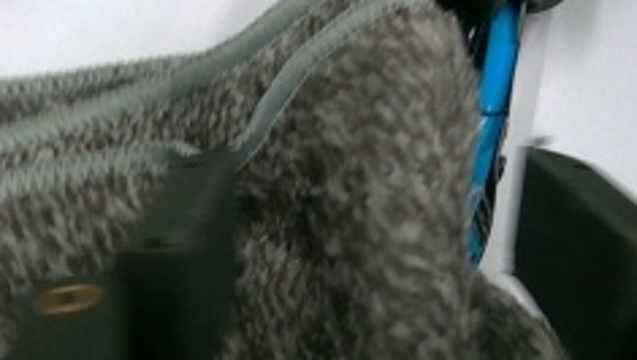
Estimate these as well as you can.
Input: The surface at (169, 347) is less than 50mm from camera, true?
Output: Nope.
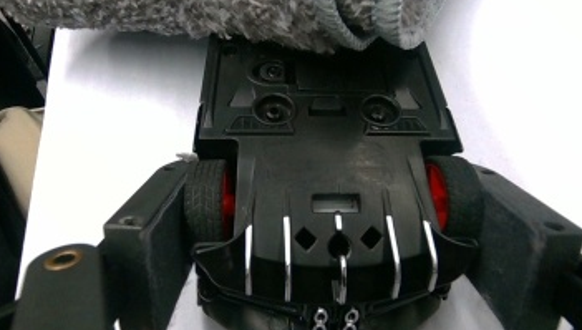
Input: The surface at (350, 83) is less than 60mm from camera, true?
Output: Nope.
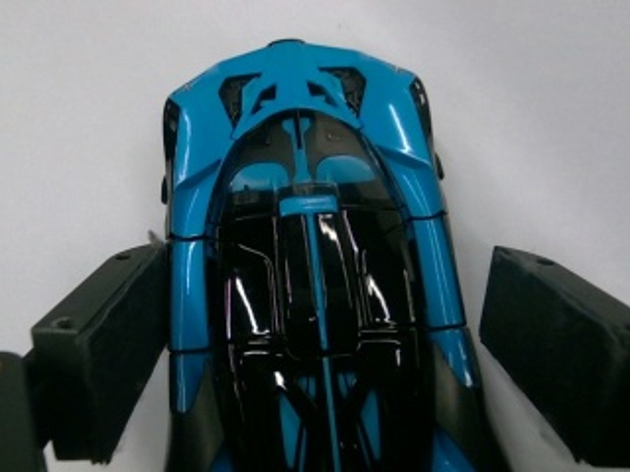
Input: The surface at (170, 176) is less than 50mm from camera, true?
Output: Nope.
